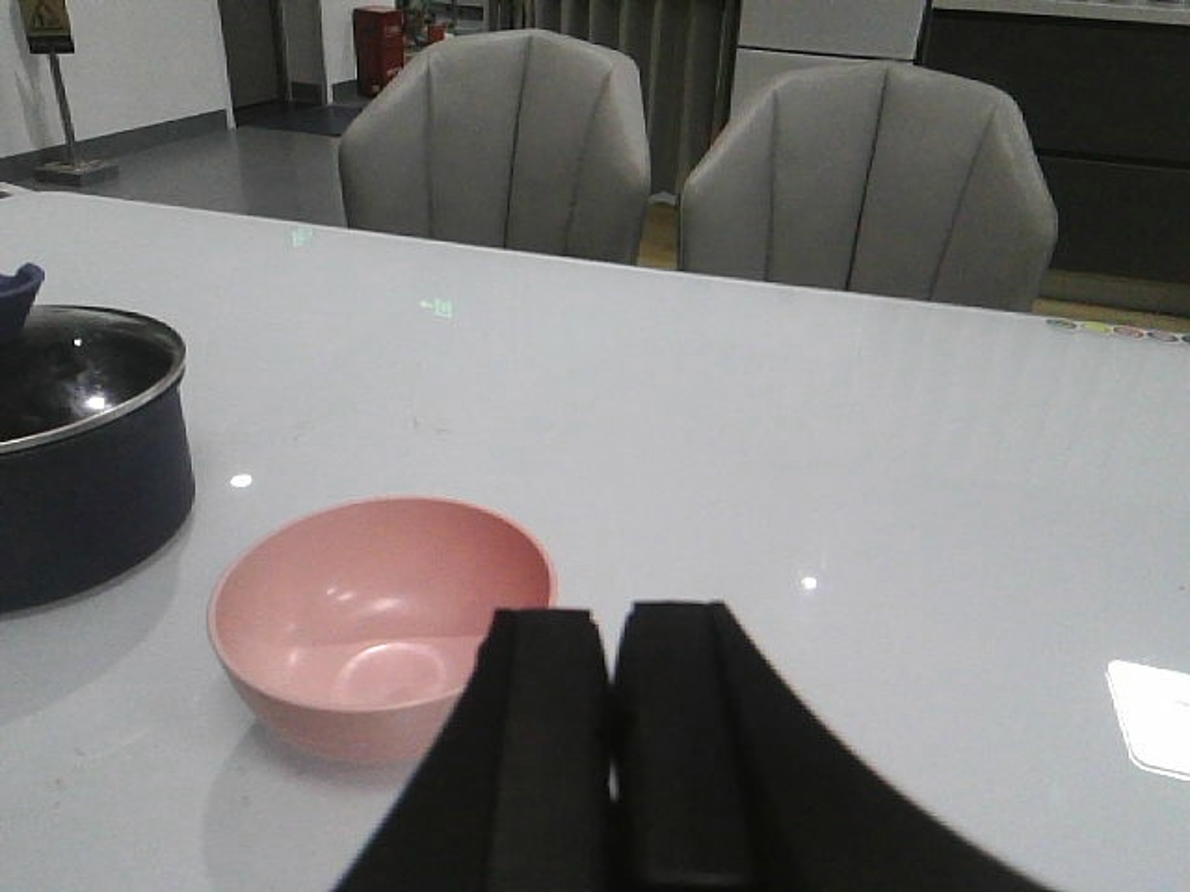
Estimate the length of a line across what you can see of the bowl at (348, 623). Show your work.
Physical span ≈ 13.1 cm
Opposite edges: (269, 728), (462, 502)
Span in the image = √((462 - 269)² + (728 - 502)²) = 297 px
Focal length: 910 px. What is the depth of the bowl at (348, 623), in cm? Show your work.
Depth = focal length × physical span / span in the image = 910 × 13.1 / 297 = 40.1 cm
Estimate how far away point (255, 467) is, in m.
0.557
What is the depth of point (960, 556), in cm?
51.4
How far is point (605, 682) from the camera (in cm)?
9.6
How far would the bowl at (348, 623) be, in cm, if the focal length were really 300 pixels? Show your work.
Depth = focal length × physical span / span in the image = 300 × 13.1 / 297 = 13.2 cm
